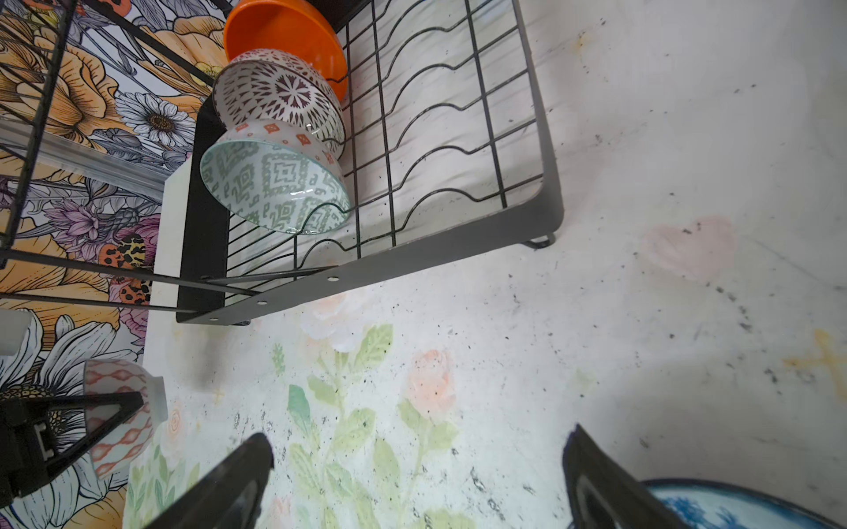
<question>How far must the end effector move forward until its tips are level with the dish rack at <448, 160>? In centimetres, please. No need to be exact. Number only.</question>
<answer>19</answer>
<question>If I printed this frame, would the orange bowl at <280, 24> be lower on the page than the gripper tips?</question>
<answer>no</answer>
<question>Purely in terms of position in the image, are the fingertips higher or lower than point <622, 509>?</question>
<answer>higher</answer>
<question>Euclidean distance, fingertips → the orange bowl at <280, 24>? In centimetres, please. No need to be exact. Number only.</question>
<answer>34</answer>
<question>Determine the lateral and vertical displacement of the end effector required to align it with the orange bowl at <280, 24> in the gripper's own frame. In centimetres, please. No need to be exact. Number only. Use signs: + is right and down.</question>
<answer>-12, -16</answer>
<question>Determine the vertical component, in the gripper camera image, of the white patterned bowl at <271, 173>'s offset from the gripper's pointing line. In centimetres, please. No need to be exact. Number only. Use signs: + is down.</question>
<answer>-4</answer>
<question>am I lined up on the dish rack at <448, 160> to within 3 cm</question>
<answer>no</answer>
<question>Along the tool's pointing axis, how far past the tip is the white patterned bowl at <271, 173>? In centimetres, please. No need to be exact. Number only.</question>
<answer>24</answer>
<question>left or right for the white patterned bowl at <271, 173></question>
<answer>left</answer>
